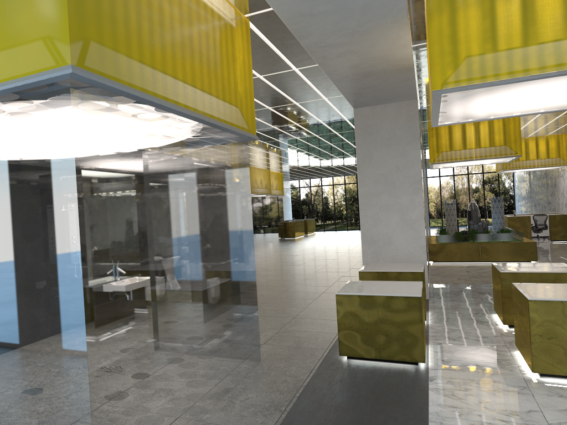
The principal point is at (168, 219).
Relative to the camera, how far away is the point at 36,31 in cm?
415

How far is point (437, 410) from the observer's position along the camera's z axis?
5.90 meters

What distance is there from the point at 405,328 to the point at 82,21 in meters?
6.58

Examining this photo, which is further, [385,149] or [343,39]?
[385,149]

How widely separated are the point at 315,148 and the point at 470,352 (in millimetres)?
19039

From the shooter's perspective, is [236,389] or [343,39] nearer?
[236,389]

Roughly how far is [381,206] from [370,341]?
644cm

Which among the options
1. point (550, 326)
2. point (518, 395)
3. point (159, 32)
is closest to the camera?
point (159, 32)

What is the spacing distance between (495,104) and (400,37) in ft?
6.28

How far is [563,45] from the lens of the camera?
596cm

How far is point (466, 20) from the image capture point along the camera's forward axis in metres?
6.45

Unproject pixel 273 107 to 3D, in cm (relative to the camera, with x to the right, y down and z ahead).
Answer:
(335, -360, 1509)

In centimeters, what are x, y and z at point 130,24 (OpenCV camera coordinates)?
(-38, -199, 482)

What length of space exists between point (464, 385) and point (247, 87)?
5529 mm

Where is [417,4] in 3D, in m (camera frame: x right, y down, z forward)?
(4.14, -3.58, 7.84)

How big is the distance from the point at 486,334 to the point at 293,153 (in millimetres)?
19764

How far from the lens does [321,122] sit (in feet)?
60.5

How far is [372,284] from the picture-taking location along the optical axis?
8.70 meters

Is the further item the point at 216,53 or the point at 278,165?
the point at 278,165

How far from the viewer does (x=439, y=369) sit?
24.0 ft

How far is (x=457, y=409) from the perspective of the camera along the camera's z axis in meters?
5.91

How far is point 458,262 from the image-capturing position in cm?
1964

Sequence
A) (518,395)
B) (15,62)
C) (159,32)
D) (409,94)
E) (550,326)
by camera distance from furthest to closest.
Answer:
(409,94), (550,326), (518,395), (159,32), (15,62)
